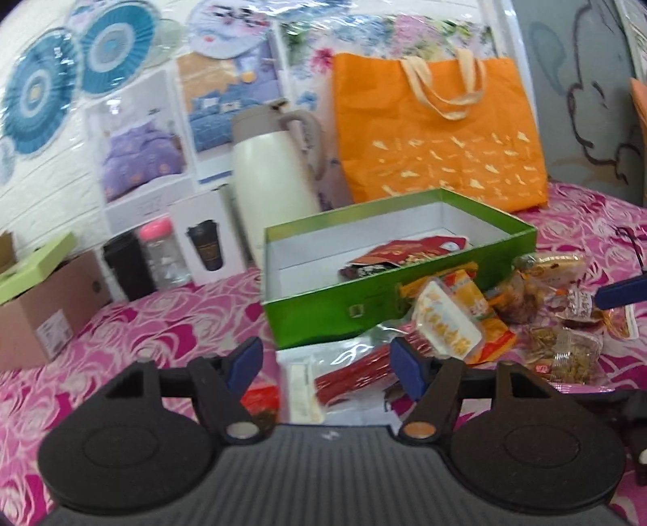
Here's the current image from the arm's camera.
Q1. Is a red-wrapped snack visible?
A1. Yes

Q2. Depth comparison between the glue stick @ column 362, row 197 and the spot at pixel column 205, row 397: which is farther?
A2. The camera can't see the glue stick from here.

